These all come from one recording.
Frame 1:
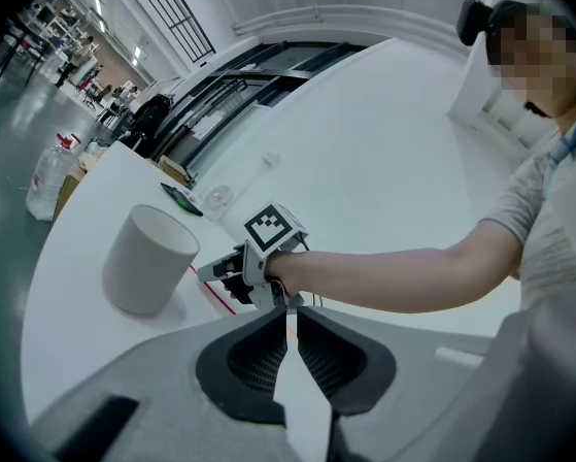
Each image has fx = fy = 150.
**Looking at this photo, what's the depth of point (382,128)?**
79.1 centimetres

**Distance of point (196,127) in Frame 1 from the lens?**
192.0 centimetres

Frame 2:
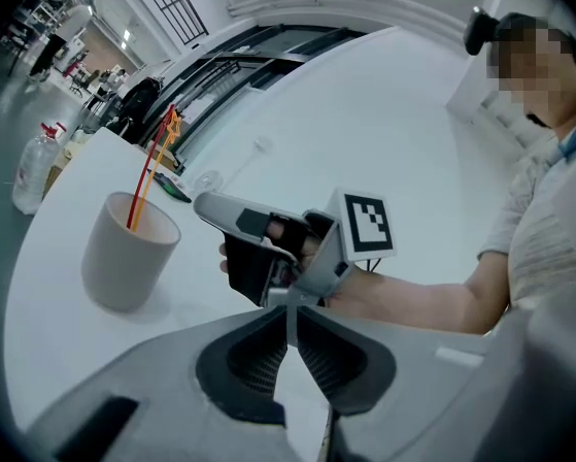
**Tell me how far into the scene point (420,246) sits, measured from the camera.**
59.8 centimetres

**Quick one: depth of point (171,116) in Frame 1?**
234.0 centimetres

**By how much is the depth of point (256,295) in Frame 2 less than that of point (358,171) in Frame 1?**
60.8 centimetres

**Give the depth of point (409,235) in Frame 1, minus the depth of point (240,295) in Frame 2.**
30.3 centimetres

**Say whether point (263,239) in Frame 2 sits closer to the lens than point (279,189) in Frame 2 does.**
yes

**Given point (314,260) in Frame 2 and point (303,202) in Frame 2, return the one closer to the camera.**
point (314,260) in Frame 2

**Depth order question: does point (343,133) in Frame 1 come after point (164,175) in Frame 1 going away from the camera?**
yes

